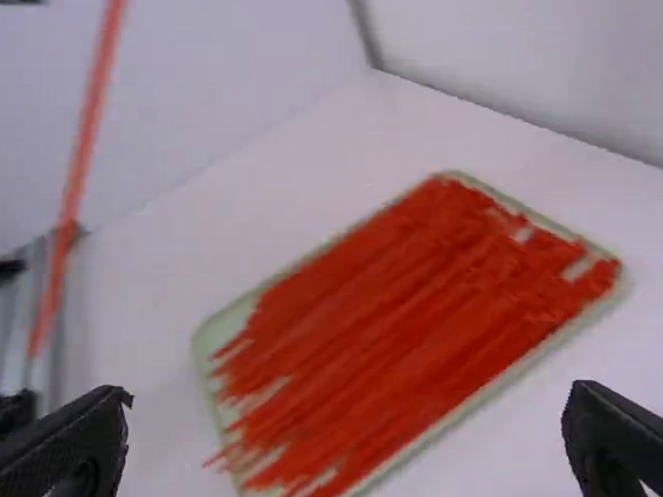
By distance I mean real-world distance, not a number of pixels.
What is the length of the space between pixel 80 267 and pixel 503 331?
2.132 ft

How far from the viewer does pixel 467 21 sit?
627 millimetres

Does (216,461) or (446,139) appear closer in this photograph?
(216,461)

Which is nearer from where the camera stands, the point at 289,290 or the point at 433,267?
the point at 433,267

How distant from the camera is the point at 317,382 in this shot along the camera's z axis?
0.413m

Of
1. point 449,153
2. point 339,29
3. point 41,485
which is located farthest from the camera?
point 339,29

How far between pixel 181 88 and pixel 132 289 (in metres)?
0.351

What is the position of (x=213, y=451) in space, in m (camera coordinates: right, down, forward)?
(-0.104, 0.180, 0.409)

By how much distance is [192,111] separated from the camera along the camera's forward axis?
79.2 centimetres

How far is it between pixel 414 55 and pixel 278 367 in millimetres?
602

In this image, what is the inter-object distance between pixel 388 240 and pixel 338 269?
0.215 feet

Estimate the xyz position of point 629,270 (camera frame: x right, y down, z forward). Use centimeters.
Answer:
(26.1, 2.0, 39.1)

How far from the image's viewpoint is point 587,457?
0.086 meters

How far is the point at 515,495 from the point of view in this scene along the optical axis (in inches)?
11.92

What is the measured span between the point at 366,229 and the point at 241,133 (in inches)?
16.29

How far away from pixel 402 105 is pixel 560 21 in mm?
292

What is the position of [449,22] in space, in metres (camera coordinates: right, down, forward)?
(0.174, -0.332, 0.661)

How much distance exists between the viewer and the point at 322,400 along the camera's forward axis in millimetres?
399

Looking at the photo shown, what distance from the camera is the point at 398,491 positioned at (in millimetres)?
332

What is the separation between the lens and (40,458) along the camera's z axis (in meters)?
0.071

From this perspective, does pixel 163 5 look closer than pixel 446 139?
No

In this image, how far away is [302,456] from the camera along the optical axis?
14.58 inches

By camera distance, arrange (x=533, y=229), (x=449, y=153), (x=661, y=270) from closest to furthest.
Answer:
(x=661, y=270)
(x=533, y=229)
(x=449, y=153)
